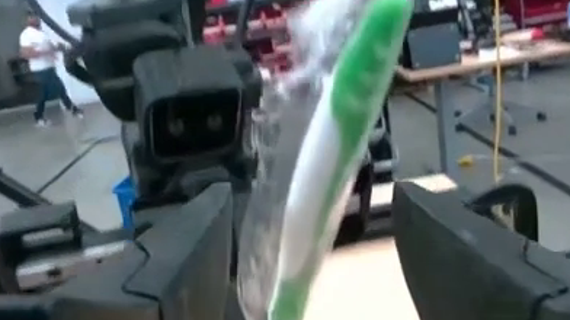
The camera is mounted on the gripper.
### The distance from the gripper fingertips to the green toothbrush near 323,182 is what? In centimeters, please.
0.7 centimeters

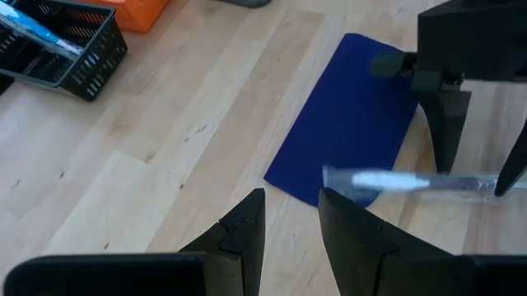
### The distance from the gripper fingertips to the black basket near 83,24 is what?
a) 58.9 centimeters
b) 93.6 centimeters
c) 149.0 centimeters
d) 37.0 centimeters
d

